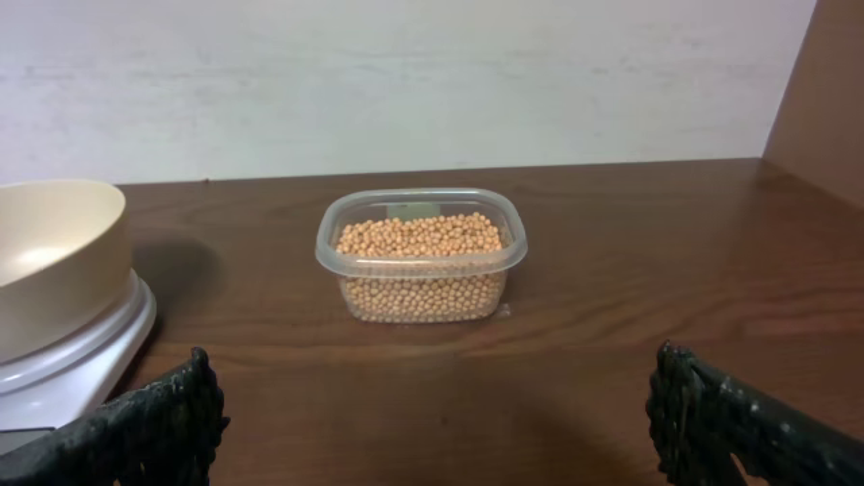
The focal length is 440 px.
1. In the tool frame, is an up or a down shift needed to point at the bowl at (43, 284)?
The gripper should go down.
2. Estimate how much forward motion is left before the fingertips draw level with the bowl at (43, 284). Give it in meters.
0.142 meters in the pointing direction.
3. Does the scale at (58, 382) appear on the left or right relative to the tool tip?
Going by the photo, left.
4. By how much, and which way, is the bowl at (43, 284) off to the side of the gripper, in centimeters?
That's 22.1 centimeters left.
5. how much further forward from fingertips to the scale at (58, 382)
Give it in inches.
Around 5.5 inches forward.
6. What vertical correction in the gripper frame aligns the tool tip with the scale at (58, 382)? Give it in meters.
Go 0.126 meters down.
